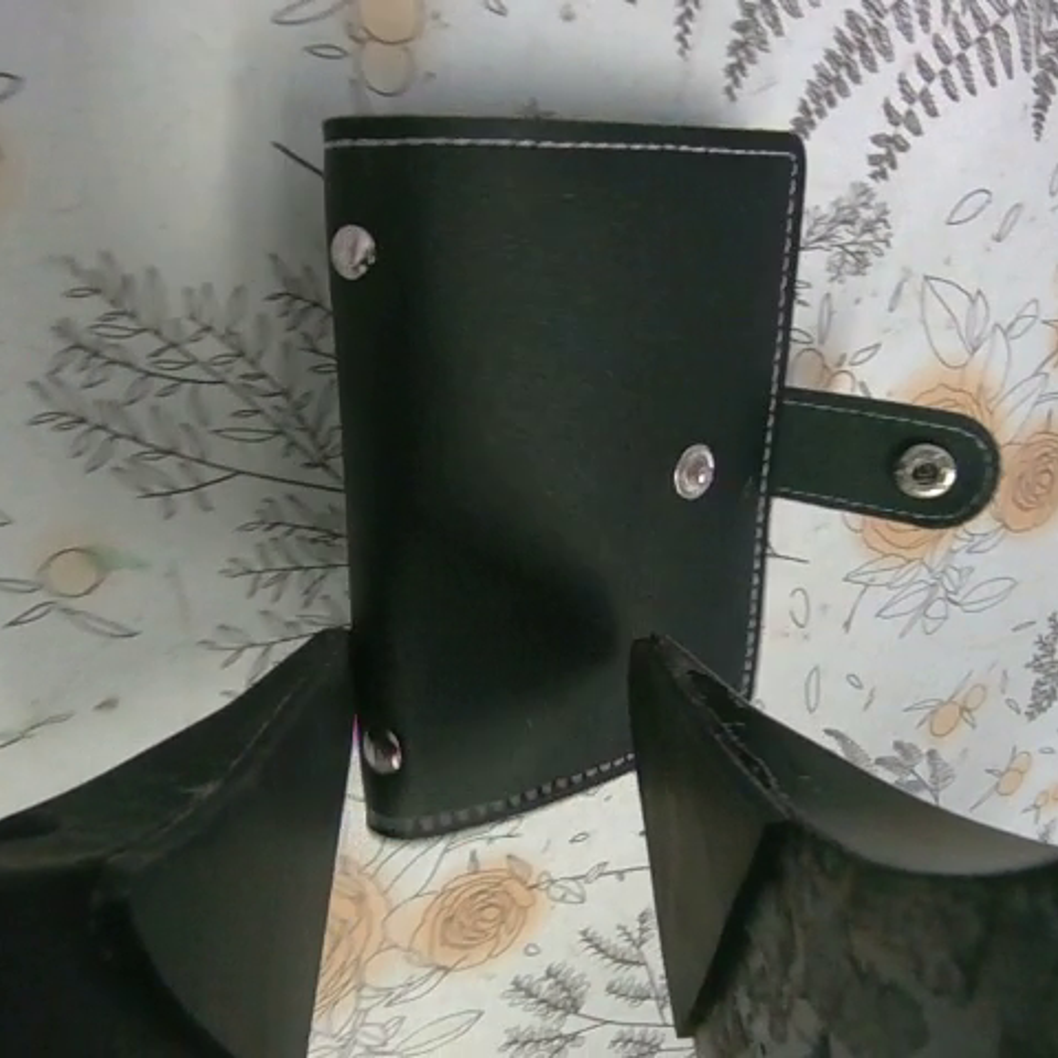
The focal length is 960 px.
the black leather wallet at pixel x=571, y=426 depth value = 14.1 cm
